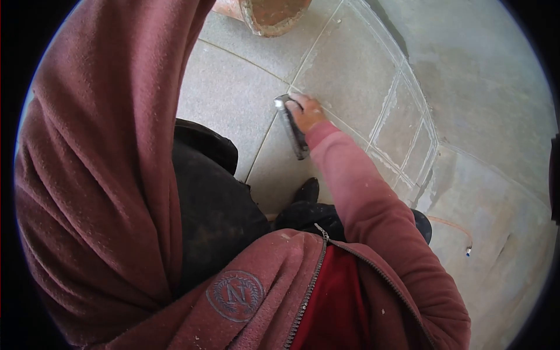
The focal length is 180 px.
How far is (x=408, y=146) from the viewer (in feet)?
2.690

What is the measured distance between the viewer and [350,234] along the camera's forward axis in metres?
0.273

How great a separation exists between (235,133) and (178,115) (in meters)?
0.145

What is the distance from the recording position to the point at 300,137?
1.363ft

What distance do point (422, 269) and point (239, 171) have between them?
43.0cm

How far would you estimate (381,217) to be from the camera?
239mm

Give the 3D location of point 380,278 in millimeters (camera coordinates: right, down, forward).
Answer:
(85, 93, 133)

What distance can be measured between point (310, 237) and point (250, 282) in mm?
119

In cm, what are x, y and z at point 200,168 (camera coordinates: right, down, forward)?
(-6.6, -0.7, 12.2)

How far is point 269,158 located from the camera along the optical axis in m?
0.468

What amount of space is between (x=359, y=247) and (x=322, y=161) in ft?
0.604

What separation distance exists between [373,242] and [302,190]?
35.6 centimetres

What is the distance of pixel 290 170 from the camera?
1.695 feet

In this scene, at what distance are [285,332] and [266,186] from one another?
1.404ft

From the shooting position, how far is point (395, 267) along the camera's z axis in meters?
0.168

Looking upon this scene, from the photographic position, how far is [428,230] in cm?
28.7

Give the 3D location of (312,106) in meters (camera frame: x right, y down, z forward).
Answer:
(0.047, -0.148, 0.346)

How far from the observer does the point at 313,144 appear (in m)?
0.355
